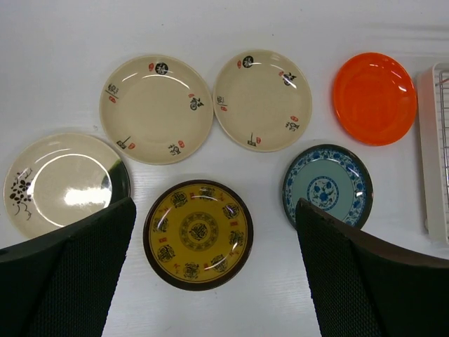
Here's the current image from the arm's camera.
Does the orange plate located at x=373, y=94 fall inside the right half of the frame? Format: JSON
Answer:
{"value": "yes"}
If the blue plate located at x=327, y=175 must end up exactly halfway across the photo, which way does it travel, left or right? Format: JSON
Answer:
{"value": "left"}
